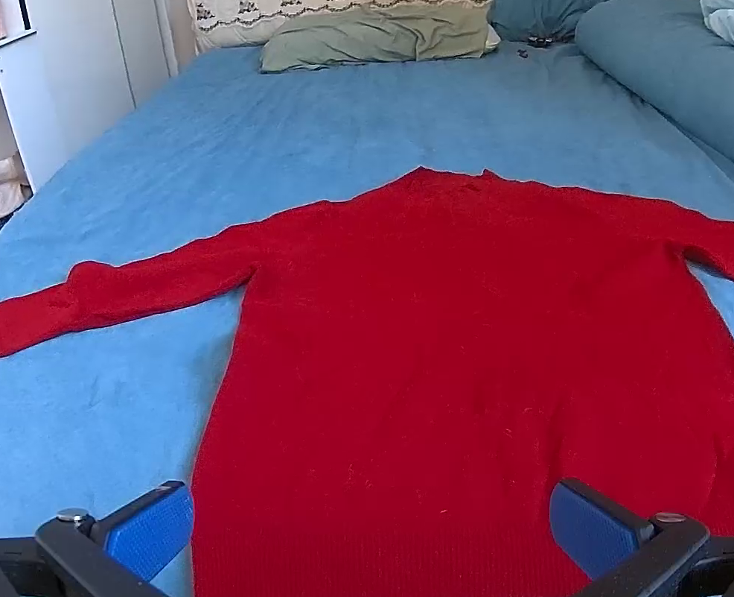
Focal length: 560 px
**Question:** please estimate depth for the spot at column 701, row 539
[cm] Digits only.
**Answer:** 8

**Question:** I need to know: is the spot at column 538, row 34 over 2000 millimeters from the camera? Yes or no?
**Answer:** No

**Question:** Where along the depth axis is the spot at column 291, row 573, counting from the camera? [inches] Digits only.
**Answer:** 12

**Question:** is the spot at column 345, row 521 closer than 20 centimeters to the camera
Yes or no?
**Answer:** No

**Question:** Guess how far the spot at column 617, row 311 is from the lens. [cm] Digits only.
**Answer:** 45

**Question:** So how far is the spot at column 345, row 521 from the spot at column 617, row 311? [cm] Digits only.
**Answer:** 29

